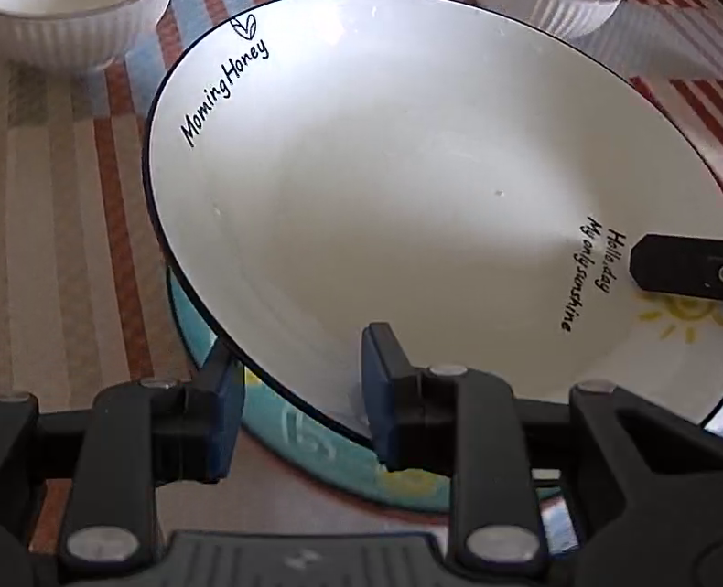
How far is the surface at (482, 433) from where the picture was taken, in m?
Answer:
0.088
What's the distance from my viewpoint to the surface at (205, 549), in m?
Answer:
0.064
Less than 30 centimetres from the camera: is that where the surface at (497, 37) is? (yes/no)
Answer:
Yes.
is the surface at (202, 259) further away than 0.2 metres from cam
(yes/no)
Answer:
No.
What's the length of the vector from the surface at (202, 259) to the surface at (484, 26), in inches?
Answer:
6.1
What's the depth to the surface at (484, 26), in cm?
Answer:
24.7
